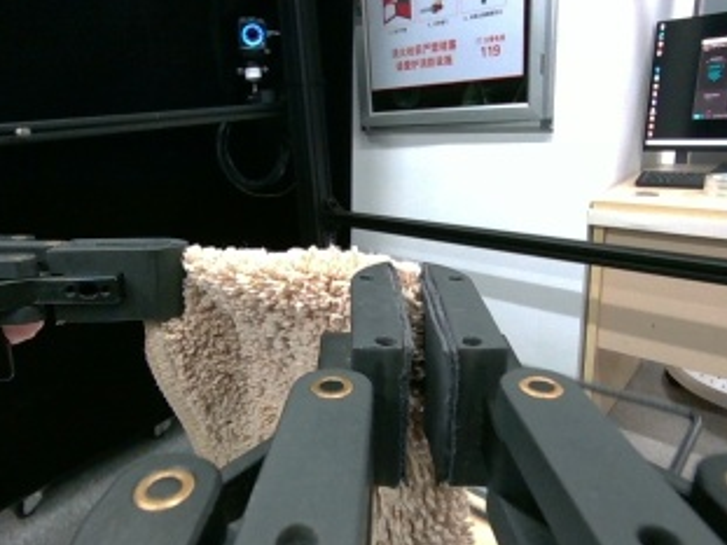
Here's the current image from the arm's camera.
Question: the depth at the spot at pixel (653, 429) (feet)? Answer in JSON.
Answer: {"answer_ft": 5.0}

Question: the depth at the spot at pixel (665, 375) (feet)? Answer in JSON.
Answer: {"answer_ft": 5.8}

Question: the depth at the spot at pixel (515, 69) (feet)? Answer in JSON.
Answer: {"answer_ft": 4.2}

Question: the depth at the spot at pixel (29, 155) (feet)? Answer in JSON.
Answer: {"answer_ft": 3.6}

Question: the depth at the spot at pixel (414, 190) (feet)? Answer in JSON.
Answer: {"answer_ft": 5.2}

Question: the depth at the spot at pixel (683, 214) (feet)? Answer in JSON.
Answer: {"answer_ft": 3.7}

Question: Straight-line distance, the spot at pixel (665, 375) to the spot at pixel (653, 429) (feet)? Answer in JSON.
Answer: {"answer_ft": 1.0}

